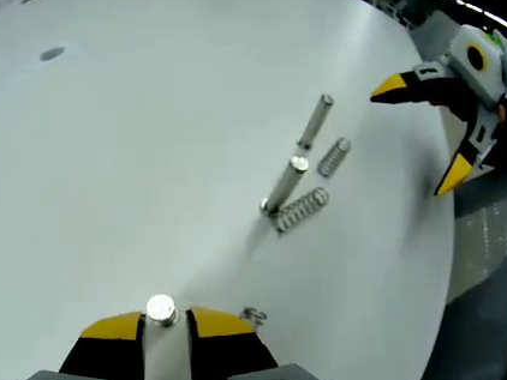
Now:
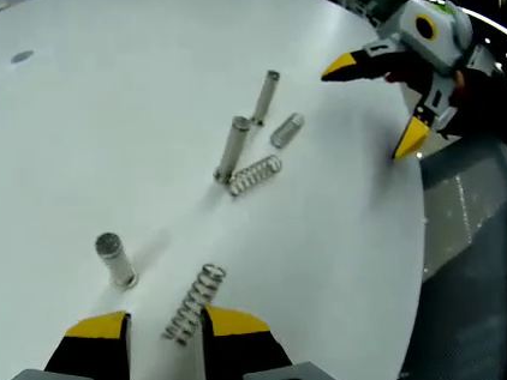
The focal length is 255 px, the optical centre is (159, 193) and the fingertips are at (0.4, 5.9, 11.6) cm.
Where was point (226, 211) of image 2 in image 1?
[272, 248]
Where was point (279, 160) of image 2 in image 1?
[326, 192]
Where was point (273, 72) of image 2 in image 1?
[326, 97]
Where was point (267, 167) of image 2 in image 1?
[314, 200]
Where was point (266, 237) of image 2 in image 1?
[308, 276]
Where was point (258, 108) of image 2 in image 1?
[307, 133]
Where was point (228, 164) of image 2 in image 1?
[277, 199]
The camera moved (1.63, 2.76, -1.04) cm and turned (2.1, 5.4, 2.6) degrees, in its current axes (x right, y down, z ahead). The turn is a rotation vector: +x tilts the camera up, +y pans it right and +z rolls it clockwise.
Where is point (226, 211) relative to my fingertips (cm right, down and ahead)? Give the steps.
Same point in image 1: (272, 248)
Lens distortion: too large to triangulate
Estimated depth ≈ 17.9 cm
Right of the camera = (x - centre x) × depth / focal length = (226 - 159) × 17.9 / 255 = 4.7 cm
Down from the camera = (y - centre y) × depth / focal length = (211 - 193) × 17.9 / 255 = 1.3 cm
Offset = (right, down, depth) - fingertips = (4.7, 1.3, 17.9) - (0.4, 5.9, 11.6) = (4.3, -4.6, 6.3) cm
Between the fingers? no
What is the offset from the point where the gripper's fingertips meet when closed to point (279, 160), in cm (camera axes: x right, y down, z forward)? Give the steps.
Same point in image 1: (326, 192)
Lens distortion: large, but it has little effect on this depth
With the camera's turn undone = (326, 192) rotated by (-2.1, -5.4, -2.6) degrees = (294, 195)
Parallax in y = 195 - 160 = 35 px
Pixels from centre = 195 - 193 = 2 px
Depth = (focal length × move down - pixels from centre × move ahead) / parallax = (255 × 2.76 - 2 × (-1.04)) / 35 = (703.8 - (-2.08)) / 35 = 705.88 / 35 = 20.2 cm
Right of the camera ≈ 10.3 cm
Down from the camera ≈ -2.9 cm
Offset = (right, down, depth) - fingertips = (10.3, -2.9, 20.2) - (0.4, 5.9, 11.6) = (9.9, -8.8, 8.6) cm
Between the fingers? no
